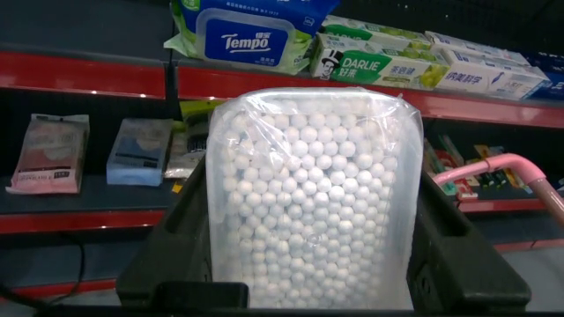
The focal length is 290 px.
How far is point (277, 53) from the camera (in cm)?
37.2
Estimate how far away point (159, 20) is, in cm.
42.3
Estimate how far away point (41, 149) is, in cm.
67.4
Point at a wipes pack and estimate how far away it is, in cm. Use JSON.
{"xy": [136, 161], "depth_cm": 69.7}
